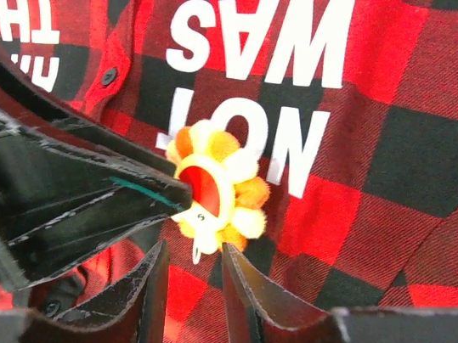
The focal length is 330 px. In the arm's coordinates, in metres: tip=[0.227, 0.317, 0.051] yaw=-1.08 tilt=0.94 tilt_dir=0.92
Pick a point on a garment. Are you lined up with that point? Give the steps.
Garment: pixel (355, 119)
Going straight down, the gripper lands at: (215, 245)
Gap right in the image: about 0.063 m
Gap up in the image: about 0.057 m
Image right, in the arm's axes = (cos(yaw), sin(yaw)) = (cos(-1.08), sin(-1.08)) = (0.471, -0.882)
Image up, in the arm's axes = (-sin(yaw), cos(yaw)) = (0.882, 0.471)
Move = gap right * image right + gap up * image up = 0.063 * (0.471, -0.882) + 0.057 * (0.882, 0.471) = (0.080, -0.029) m
Target = tip + move = (0.227, 0.317) + (0.080, -0.029) = (0.307, 0.288) m
Length of the move = sqrt(0.080^2 + (-0.029)^2) = 0.085 m
Lined up (within 0.02 m)? 0.085 >= 0.02, so no
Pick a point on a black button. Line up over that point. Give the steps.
Black button: pixel (110, 76)
Going straight down, the gripper lands at: (215, 245)
Gap right in the image: about -0.073 m
Gap up in the image: about 0.098 m
Image right, in the arm's axes = (cos(yaw), sin(yaw)) = (cos(-1.08), sin(-1.08)) = (0.471, -0.882)
Image up, in the arm's axes = (-sin(yaw), cos(yaw)) = (0.882, 0.471)
Move = gap right * image right + gap up * image up = -0.073 * (0.471, -0.882) + 0.098 * (0.882, 0.471) = (0.052, 0.111) m
Target = tip + move = (0.227, 0.317) + (0.052, 0.111) = (0.279, 0.428) m
Length of the move = sqrt(0.052^2 + 0.111^2) = 0.123 m
Lined up before the move (within 0.02 m)? 0.123 >= 0.02, so no
